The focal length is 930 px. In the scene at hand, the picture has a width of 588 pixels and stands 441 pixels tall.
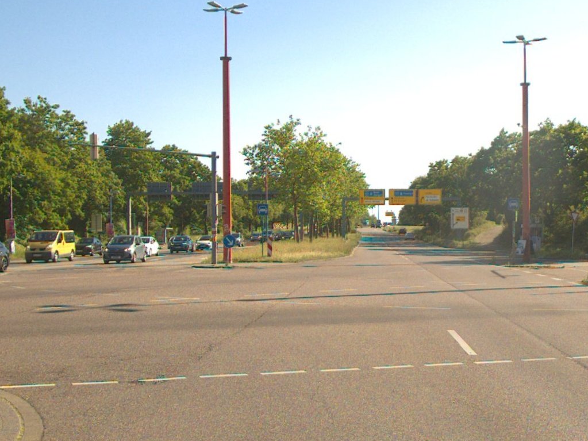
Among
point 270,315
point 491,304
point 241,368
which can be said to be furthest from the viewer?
point 491,304

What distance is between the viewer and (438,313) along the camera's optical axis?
18.5m

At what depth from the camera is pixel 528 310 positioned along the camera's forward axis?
61.7 feet

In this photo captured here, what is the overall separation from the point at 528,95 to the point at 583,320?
1552 inches

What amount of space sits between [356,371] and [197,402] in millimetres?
2572

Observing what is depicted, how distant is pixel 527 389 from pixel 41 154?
73997 millimetres

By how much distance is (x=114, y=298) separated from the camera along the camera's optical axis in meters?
22.4

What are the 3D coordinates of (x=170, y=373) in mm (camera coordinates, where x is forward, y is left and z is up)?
(10732, 1399, -1665)

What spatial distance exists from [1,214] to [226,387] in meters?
74.3

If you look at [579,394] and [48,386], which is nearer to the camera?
[579,394]

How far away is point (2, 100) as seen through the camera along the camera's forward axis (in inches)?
2662

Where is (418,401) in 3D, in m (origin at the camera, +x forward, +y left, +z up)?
(8.86, -1.19, -1.66)

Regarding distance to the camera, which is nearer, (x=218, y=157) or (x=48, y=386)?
(x=48, y=386)

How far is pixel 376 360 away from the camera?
11.7m

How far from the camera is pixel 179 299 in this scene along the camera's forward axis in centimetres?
2206

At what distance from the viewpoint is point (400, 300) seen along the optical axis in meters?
21.8

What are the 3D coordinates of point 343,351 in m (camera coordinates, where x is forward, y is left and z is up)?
(12.50, -0.67, -1.68)

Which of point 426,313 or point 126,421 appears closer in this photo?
point 126,421

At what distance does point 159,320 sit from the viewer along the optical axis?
16.9 m

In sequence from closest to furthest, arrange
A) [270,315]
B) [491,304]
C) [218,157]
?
[270,315] < [491,304] < [218,157]

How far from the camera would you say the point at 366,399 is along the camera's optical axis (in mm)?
8956

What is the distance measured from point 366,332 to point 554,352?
3.56 meters

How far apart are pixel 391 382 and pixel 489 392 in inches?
43.9
